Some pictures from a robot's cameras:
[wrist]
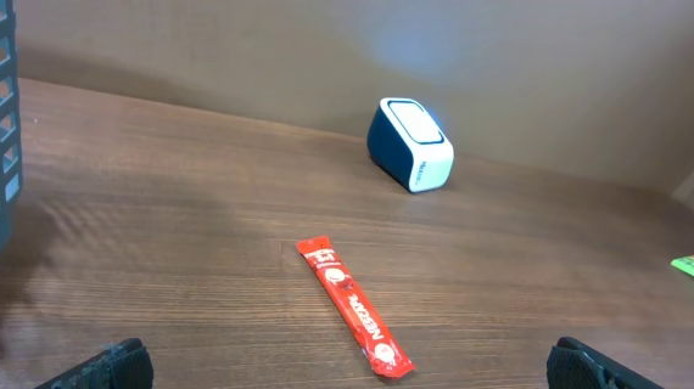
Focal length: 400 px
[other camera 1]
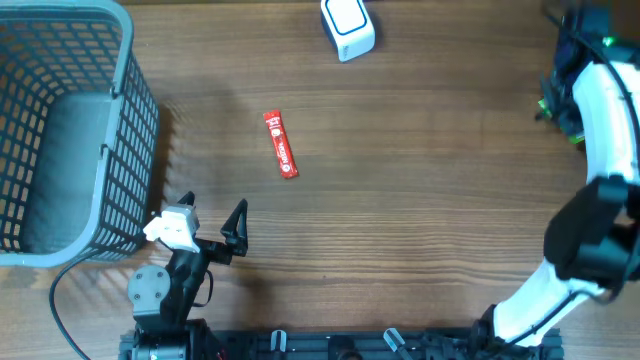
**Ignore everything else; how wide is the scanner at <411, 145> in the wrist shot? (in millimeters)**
approx. 141 mm

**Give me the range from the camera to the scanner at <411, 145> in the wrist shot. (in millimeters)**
approx. 515 mm

